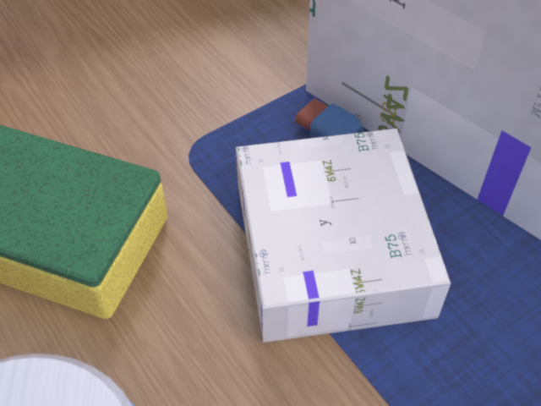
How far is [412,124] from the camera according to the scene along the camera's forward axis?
32.6 centimetres

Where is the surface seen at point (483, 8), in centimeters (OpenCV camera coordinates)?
(7.6, -6.9, 26.2)

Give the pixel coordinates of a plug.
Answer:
[327, 120]

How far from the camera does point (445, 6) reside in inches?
10.75

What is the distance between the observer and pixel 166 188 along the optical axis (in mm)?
333

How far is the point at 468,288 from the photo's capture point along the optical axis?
300 millimetres

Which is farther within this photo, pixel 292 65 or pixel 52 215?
pixel 292 65

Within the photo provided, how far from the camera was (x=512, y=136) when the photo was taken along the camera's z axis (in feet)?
0.947

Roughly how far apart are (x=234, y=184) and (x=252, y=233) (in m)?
0.055

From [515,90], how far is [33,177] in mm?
190

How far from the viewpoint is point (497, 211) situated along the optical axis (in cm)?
32.1

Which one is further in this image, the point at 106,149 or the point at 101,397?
the point at 106,149

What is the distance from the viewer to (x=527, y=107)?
0.275 metres

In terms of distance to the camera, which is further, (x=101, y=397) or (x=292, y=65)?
(x=292, y=65)

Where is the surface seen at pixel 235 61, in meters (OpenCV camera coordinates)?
(-0.018, -0.073, 0.383)

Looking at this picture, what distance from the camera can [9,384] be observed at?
0.168 m

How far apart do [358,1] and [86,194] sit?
5.33 inches

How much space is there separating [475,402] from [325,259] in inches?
2.97
